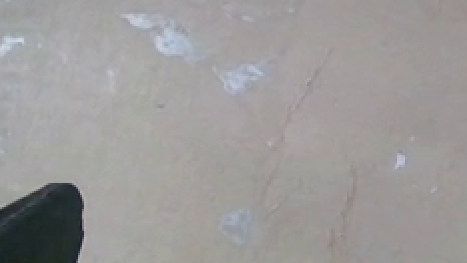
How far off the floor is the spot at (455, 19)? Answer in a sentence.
Its height is 0 millimetres.
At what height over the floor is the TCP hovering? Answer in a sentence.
I'd estimate 230 millimetres.
